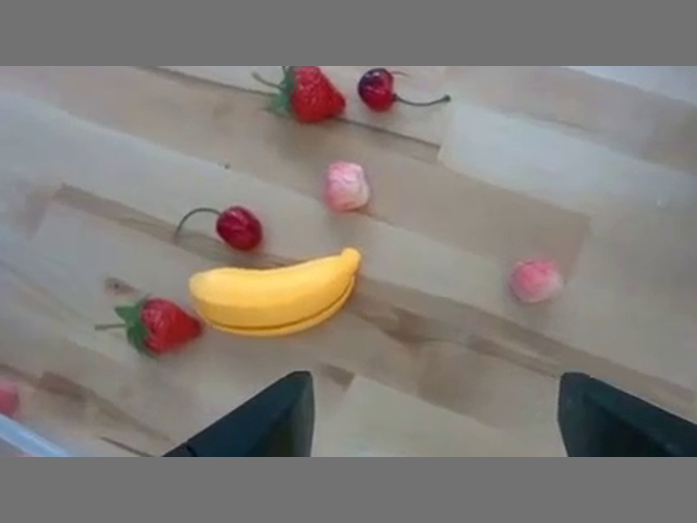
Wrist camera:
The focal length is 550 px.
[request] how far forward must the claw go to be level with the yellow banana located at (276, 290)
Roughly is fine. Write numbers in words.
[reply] Seven inches.
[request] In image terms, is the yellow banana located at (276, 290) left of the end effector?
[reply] Yes.
